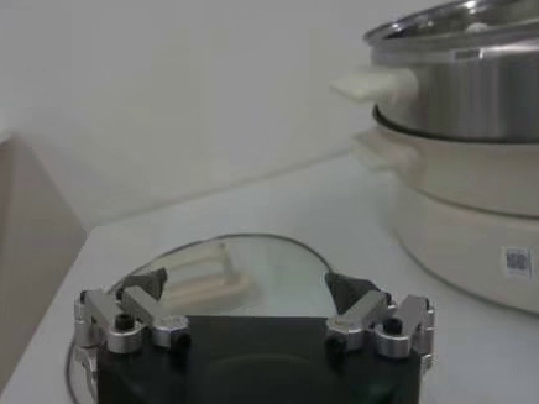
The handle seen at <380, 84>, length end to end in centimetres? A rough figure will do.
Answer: roughly 7 cm
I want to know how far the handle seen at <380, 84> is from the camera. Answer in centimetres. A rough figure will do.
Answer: roughly 31 cm
